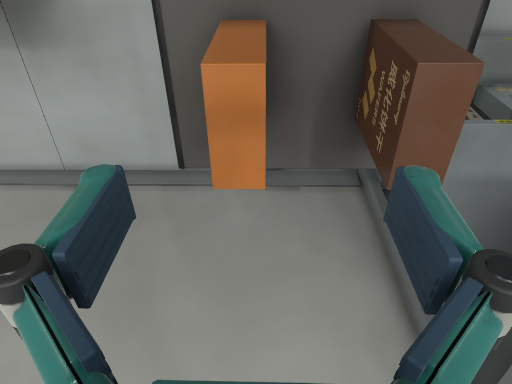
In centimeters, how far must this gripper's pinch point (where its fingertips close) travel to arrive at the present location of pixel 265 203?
107.4

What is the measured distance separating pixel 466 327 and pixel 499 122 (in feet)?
2.48

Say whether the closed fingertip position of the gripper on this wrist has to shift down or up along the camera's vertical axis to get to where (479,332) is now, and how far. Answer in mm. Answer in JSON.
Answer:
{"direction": "down", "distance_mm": 32}

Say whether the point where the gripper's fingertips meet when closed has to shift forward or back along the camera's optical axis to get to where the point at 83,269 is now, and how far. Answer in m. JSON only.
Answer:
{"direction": "back", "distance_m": 0.033}

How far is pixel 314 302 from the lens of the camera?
0.89 metres

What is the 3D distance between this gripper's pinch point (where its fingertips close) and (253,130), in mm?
211

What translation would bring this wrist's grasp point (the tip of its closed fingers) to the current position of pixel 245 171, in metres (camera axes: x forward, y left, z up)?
(0.231, 0.011, 0.020)

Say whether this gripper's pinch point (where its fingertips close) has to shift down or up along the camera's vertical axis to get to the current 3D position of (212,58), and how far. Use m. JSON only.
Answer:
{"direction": "up", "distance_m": 0.115}

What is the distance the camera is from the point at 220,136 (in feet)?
1.13

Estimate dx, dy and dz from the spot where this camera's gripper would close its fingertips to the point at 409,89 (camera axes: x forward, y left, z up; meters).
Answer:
(0.180, -0.133, 0.089)

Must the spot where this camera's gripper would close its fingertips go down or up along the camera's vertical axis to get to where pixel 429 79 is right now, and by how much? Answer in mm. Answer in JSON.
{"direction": "up", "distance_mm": 95}

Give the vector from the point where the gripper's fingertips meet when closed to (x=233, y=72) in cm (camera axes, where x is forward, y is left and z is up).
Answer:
(17.2, 2.0, 10.1)

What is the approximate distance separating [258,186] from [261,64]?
0.12 meters

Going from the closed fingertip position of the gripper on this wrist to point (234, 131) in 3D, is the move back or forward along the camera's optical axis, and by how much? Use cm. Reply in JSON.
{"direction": "forward", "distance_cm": 20.4}

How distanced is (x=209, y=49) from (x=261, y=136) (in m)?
0.09

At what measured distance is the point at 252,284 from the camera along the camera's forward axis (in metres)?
0.94

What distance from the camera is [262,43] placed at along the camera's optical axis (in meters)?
0.35

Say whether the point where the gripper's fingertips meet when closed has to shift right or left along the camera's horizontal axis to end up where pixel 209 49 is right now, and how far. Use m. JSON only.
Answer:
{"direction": "left", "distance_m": 0.044}

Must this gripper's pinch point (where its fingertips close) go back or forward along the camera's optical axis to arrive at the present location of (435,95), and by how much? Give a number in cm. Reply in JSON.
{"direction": "forward", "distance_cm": 17.9}

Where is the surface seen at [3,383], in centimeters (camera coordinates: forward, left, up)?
(74.2, 51.5, -39.0)
